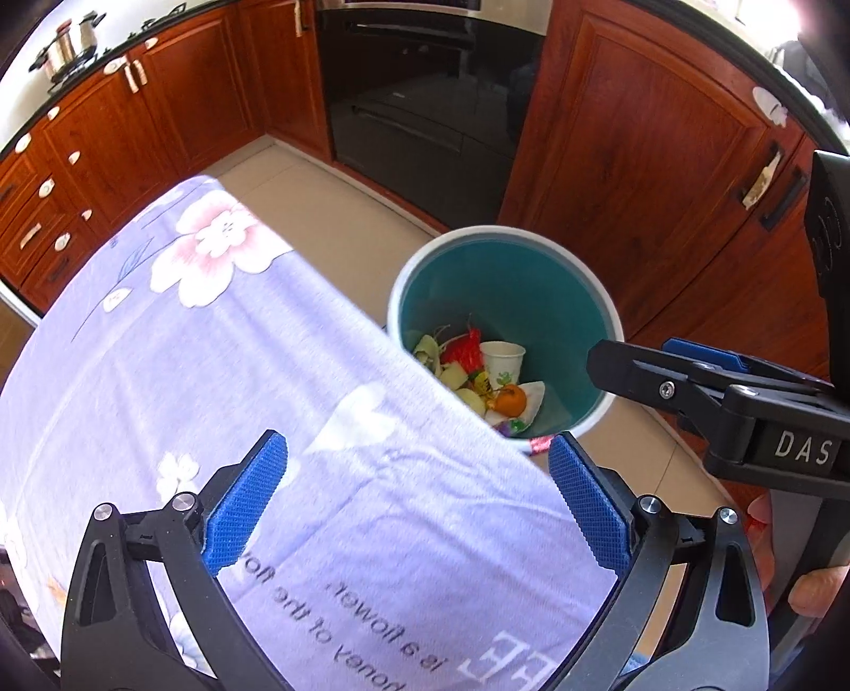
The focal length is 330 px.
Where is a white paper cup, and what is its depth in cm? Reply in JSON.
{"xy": [503, 358], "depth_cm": 44.1}
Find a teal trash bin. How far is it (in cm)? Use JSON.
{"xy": [526, 291], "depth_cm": 39.2}
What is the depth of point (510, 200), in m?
0.56
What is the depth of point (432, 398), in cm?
19.7
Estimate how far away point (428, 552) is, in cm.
15.6
